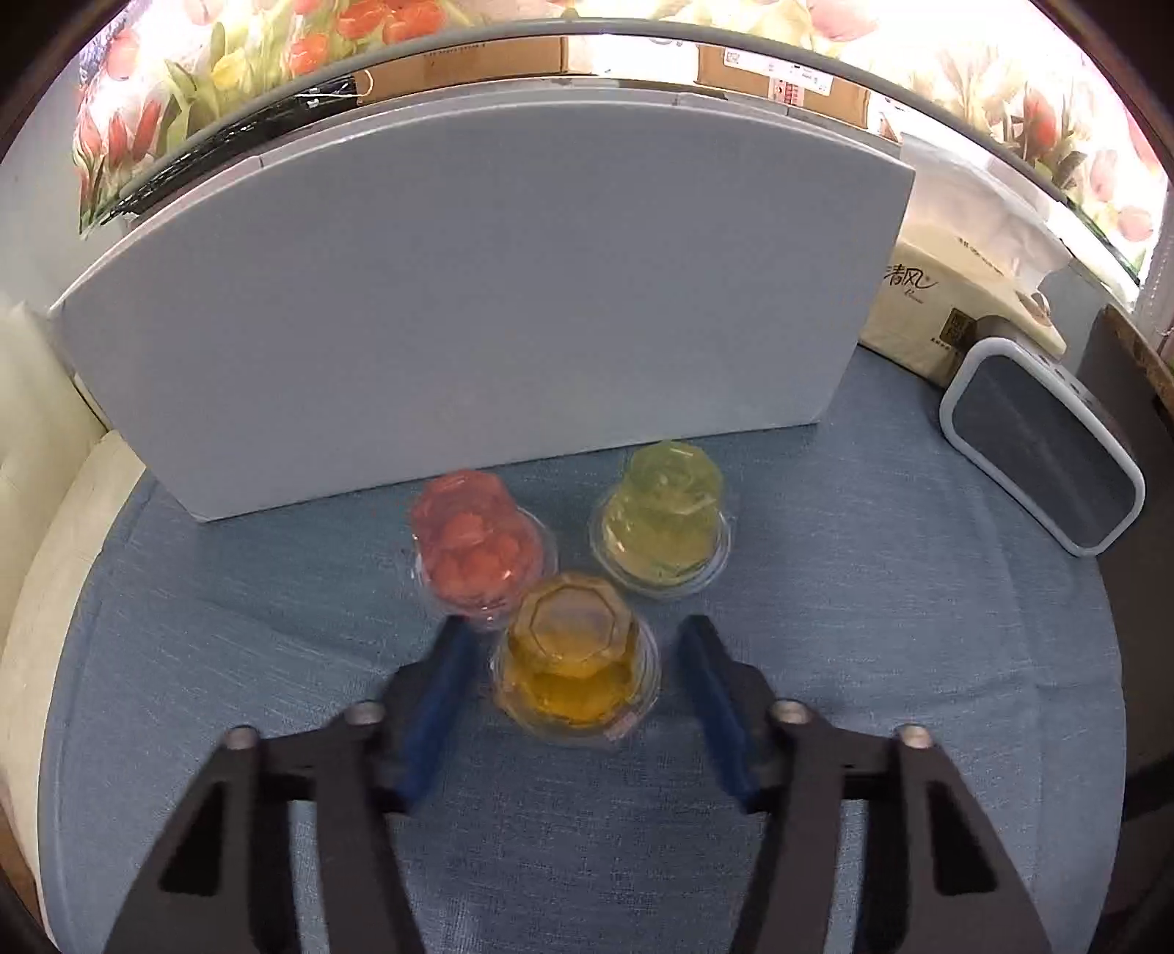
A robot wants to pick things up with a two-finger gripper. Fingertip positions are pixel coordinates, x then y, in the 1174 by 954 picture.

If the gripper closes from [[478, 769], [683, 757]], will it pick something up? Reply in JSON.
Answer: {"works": false, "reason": "misses"}

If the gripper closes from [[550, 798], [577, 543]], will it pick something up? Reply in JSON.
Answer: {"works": true}

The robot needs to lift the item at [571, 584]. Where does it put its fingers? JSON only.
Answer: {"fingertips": [[478, 666], [671, 656]]}

